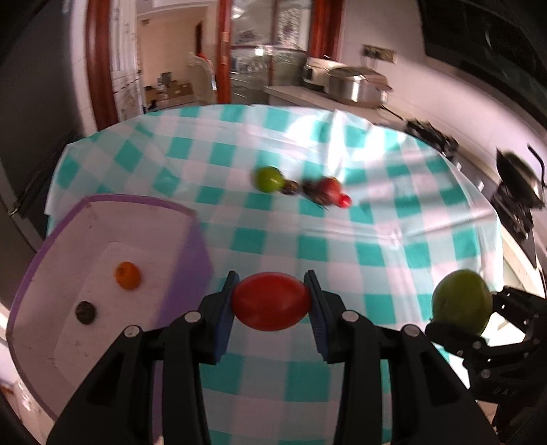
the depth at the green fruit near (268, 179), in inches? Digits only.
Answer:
17.2
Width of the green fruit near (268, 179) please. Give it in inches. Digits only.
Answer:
2.5
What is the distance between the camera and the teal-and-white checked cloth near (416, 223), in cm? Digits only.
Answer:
35.6
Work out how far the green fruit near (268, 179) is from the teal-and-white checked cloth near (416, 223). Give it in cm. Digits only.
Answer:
32.4
